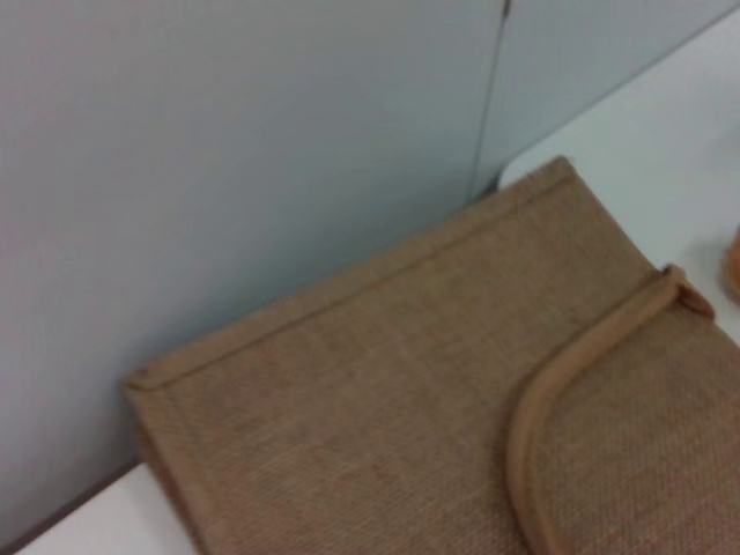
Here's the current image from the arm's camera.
<question>between the spot at pixel 715,411 and the bread at 733,264 which is further from camera
[A] the bread at 733,264
[B] the spot at pixel 715,411</question>
<answer>A</answer>
<question>does the spot at pixel 145,27 sit further than 6 inches away from the lens
[A] Yes
[B] No</question>
<answer>A</answer>
<question>If I'm looking through this camera, how far away is the handbag at 370,393?
[A] 19 inches
[B] 8 inches
[C] 12 inches
[D] 5 inches</question>
<answer>C</answer>
